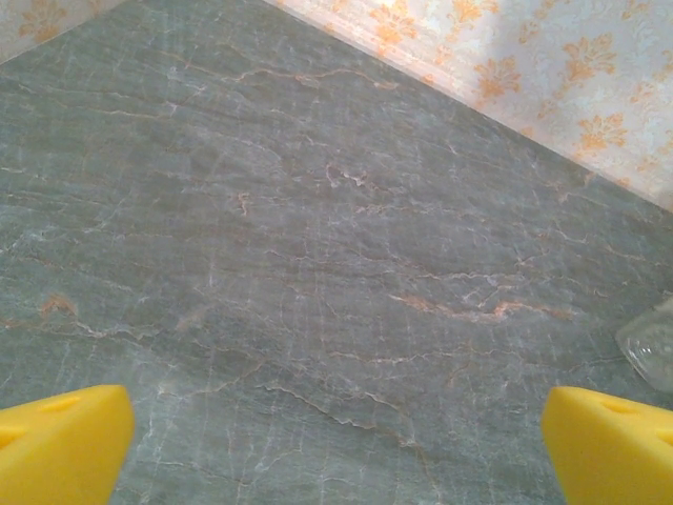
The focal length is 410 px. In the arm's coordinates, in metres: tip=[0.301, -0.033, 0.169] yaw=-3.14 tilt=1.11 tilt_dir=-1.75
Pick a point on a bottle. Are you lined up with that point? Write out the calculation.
Bottle: at (646, 339)
Going straight down, the gripper lands at: (238, 487)
Gap right in the image ≈ 0.343 m
Gap up in the image ≈ 0.125 m
Image right, in the arm's axes = (cos(yaw), sin(yaw)) = (cos(-3.14), sin(-3.14)) = (-1.000, -0.002)
Image up, in the arm's axes = (-sin(yaw), cos(yaw)) = (0.002, -1.000)
Move = gap right × image right + gap up × image up = 0.343 × (-1.000, -0.002) + 0.125 × (0.002, -1.000) = (-0.343, -0.126) m
Target = tip + move = (0.301, -0.033) + (-0.343, -0.126) = (-0.042, -0.159) m
Length of the move = √((-0.343)² + (-0.126)²) = 0.365 m
Lined up (within 0.02 m)? 0.365 ≥ 0.02, so no
